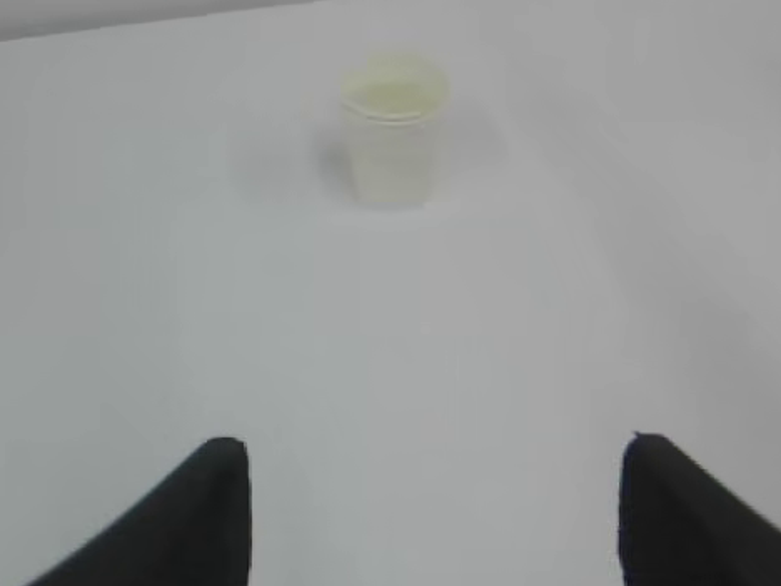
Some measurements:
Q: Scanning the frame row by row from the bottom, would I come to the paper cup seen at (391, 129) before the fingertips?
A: No.
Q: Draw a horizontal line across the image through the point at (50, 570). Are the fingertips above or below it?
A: Above.
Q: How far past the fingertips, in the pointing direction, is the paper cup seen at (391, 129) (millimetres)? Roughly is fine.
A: 380 millimetres.
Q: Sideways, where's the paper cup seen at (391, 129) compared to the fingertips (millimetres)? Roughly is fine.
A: 22 millimetres left.
